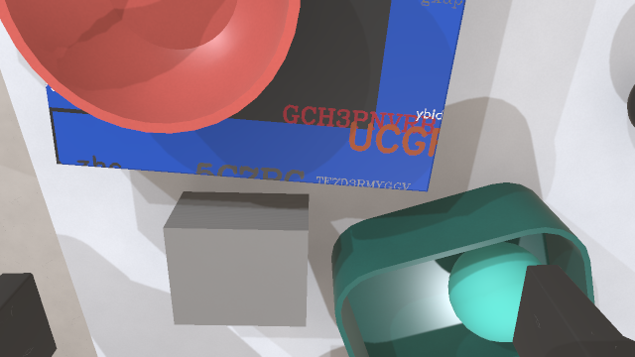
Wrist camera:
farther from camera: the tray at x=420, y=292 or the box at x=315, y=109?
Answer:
the tray
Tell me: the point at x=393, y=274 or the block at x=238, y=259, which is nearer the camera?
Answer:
the block at x=238, y=259
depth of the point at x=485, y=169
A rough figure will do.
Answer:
around 22 cm
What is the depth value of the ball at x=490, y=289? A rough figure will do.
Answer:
around 19 cm
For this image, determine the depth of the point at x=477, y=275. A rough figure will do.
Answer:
around 20 cm
